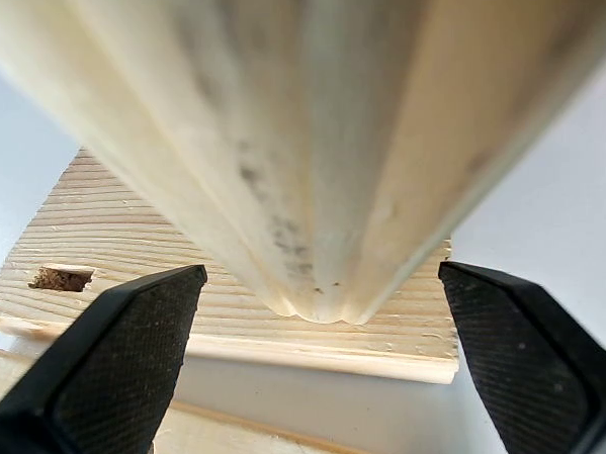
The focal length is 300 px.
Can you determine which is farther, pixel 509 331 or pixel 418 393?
pixel 418 393

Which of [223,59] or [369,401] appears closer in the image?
[223,59]

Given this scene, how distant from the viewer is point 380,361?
0.352 feet

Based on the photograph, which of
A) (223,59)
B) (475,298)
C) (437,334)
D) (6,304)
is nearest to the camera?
(223,59)

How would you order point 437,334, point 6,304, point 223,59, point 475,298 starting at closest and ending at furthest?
1. point 223,59
2. point 475,298
3. point 437,334
4. point 6,304

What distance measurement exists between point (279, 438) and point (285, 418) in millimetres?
19

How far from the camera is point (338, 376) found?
12.3 centimetres

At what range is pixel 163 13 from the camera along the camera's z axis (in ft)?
0.181

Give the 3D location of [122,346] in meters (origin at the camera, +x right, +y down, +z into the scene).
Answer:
(-0.036, 0.024, 0.060)

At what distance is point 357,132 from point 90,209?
0.598 feet

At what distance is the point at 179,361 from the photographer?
0.263 feet

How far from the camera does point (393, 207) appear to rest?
72 mm

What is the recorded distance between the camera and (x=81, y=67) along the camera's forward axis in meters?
0.067

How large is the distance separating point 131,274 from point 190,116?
0.113 meters

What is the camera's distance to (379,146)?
60 millimetres

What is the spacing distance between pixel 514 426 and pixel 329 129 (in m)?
0.072

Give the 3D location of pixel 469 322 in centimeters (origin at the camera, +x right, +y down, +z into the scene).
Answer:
(4.4, 2.5, 7.8)

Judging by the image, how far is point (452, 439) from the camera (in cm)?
10.2

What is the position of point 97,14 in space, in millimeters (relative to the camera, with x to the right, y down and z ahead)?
(-37, -38, 58)

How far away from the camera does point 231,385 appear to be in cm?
13.0

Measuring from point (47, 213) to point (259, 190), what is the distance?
18.6cm

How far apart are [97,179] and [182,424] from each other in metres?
0.158

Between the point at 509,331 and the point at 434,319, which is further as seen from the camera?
the point at 434,319
